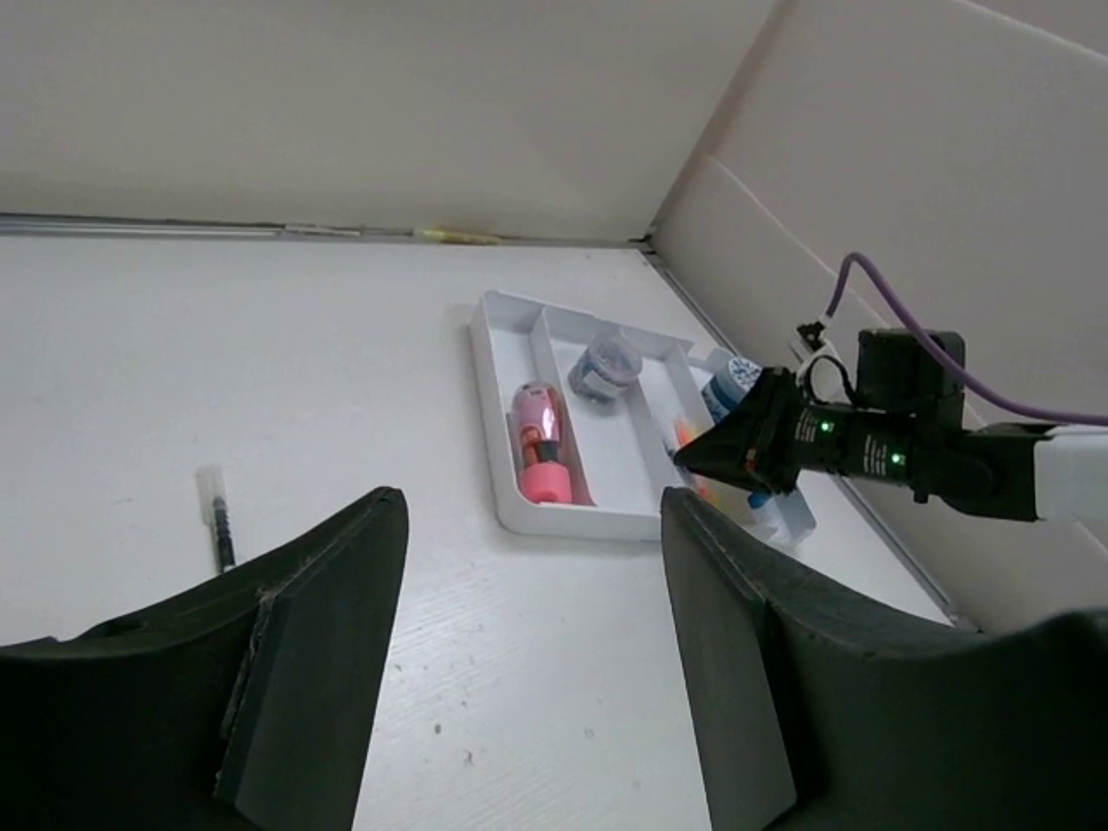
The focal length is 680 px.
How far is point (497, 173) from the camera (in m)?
0.797
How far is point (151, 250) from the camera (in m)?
0.592
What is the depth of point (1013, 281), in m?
0.687
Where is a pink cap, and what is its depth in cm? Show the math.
Pixel: (544, 483)
Opposite edges: (520, 483), (570, 483)
Span in the image = 570 − 520 = 50 px
Physical span ≈ 4.1 cm
Distance from the camera = focal length × physical span ÷ span in the image = 680 × 4.1 ÷ 50 = 55.8 cm
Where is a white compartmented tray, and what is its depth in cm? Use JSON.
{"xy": [525, 338], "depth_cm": 72.8}
